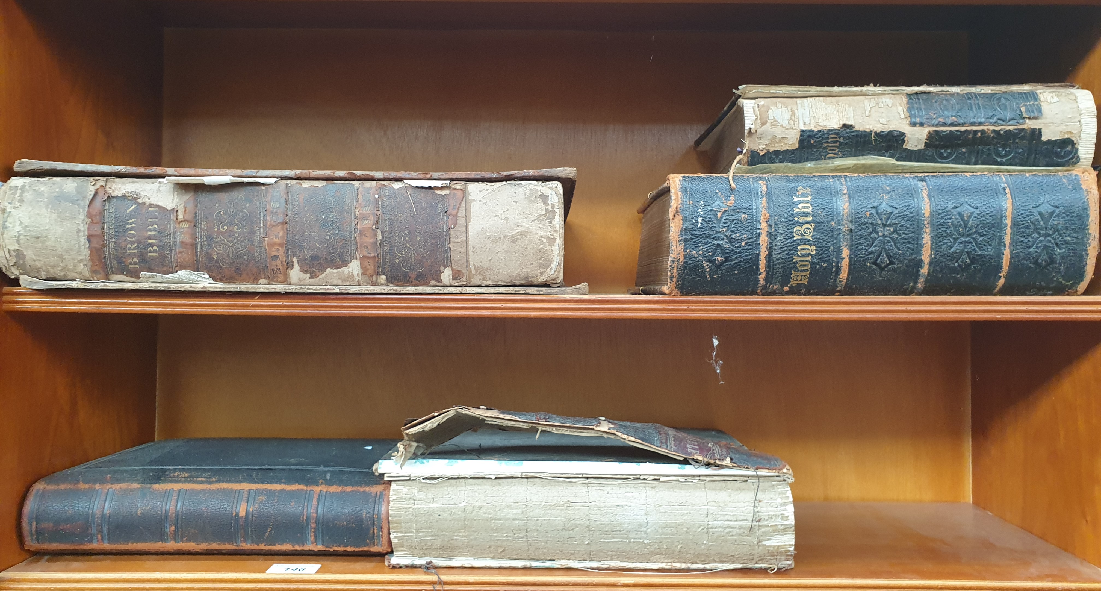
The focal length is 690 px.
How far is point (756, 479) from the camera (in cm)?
51.3
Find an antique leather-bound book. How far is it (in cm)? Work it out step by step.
Pixel: (584, 493)
Edges: (379, 470), (792, 506)
Span in pixels = √((792 - 379)² + (506 - 470)²) = 415 px
Physical span ≈ 30.9 cm
Depth = focal length · physical span / span in pixels = 690 · 30.9 / 415 = 51.4 cm
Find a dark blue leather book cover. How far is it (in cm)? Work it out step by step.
Pixel: (215, 497)
Edges: (23, 507), (386, 491)
Span in pixels = √((386 - 23)² + (507 - 491)²) = 363 px
Physical span ≈ 27.6 cm
Depth = focal length · physical span / span in pixels = 690 · 27.6 / 363 = 52.5 cm
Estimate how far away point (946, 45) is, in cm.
69.4
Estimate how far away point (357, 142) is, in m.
0.697
